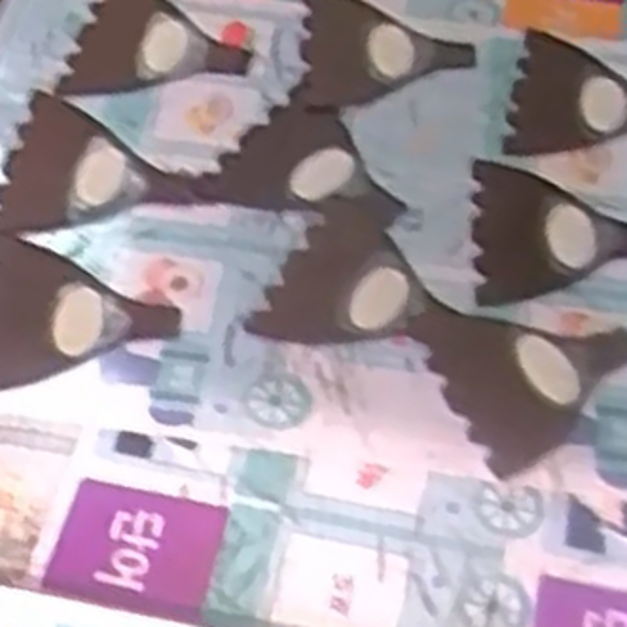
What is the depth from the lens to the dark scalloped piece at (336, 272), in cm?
79.2
